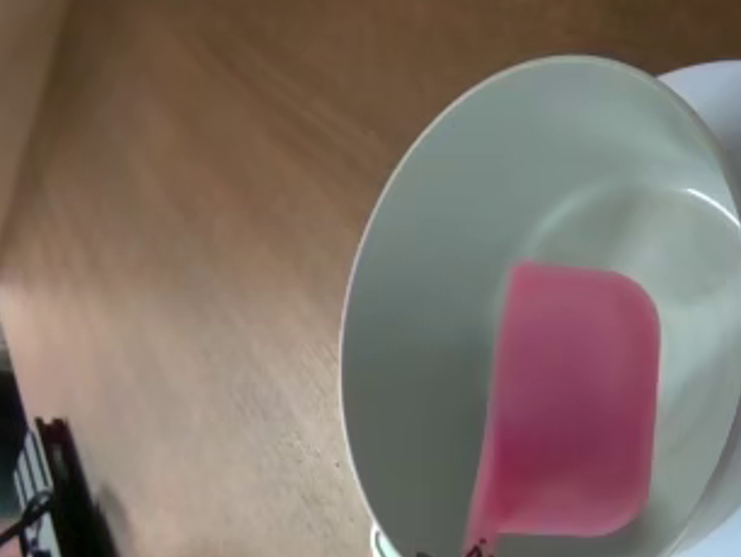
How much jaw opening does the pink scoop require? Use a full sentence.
The width of the pink scoop is 2.9 centimetres.
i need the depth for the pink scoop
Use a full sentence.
The camera sees the pink scoop at a depth of 13.4 centimetres.
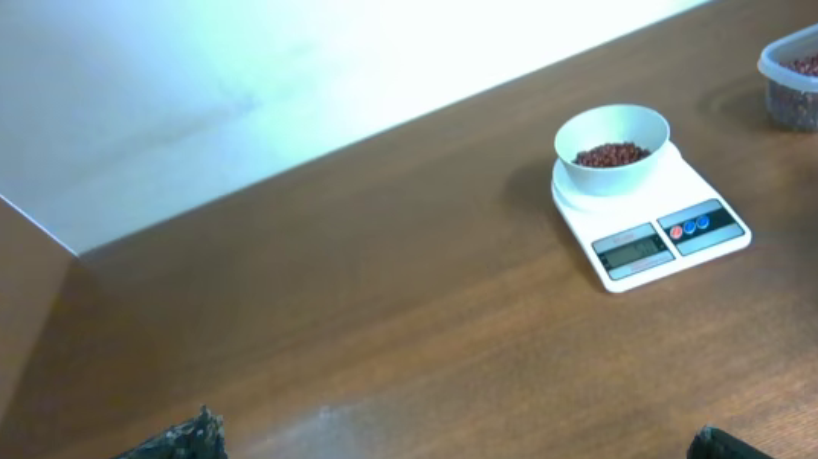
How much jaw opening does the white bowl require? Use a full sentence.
The width of the white bowl is 11.5 centimetres.
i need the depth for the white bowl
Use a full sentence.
The camera sees the white bowl at a depth of 57.9 centimetres.
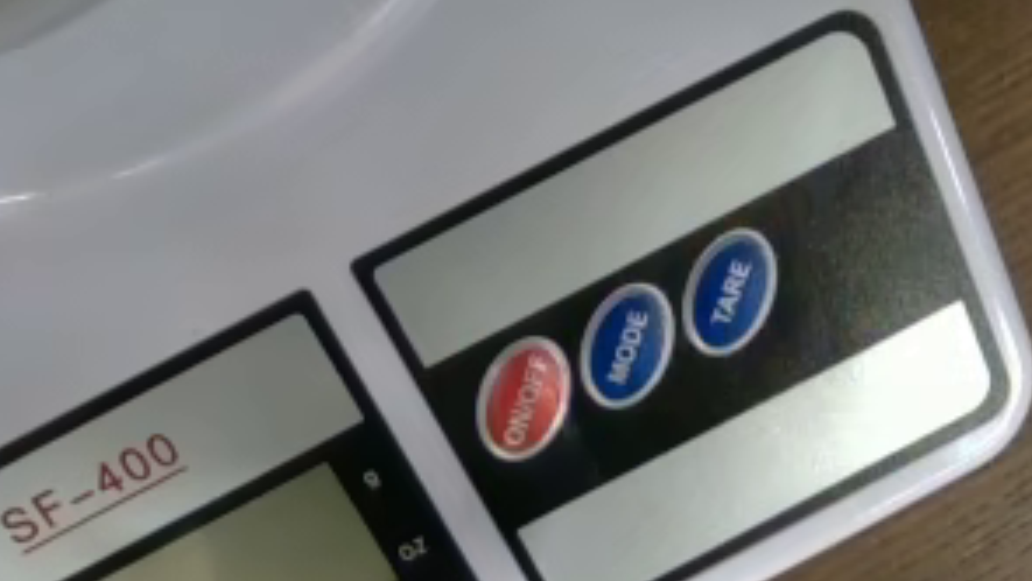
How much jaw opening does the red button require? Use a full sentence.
The width of the red button is 1.1 centimetres.
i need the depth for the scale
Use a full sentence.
The camera sees the scale at a depth of 13.4 centimetres.
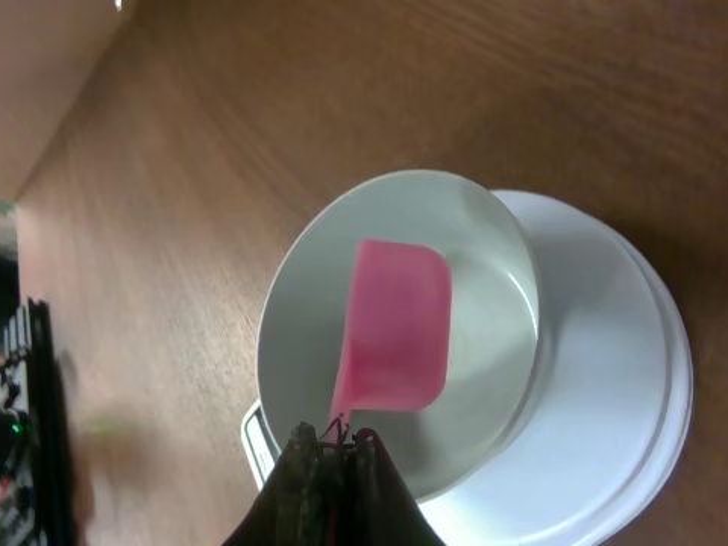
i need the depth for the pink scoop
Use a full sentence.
The camera sees the pink scoop at a depth of 13.3 centimetres.
